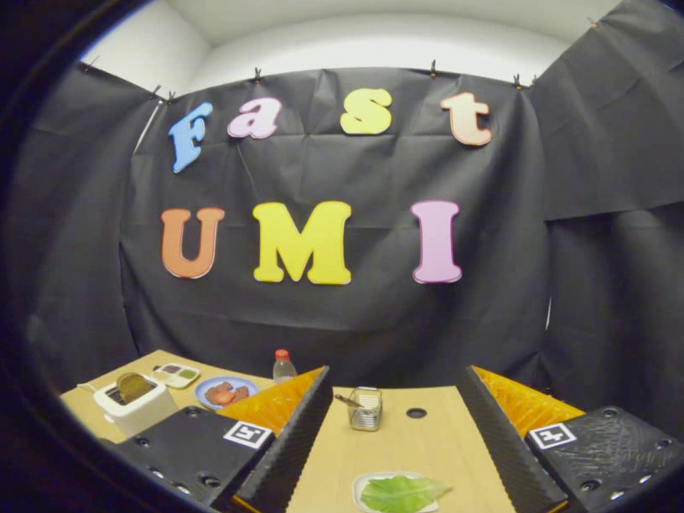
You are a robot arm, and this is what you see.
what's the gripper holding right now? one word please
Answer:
nothing
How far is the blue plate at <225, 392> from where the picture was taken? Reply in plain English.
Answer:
0.674 m.
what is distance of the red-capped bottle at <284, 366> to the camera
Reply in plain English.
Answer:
Around 0.600 m.
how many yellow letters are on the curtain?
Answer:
two letters
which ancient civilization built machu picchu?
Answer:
machu picchu was built by the inca.
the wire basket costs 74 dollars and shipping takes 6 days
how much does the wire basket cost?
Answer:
the wire basket costs 74 dollars.
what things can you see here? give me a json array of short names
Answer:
["colorful foam letters", "black curtain", "clips", "wooden table", "bottle", "plate with reddish food", "white box-shaped container", "small dish with compartments", "wire basket", "green leaf on a white dish", "gripper jaws"]
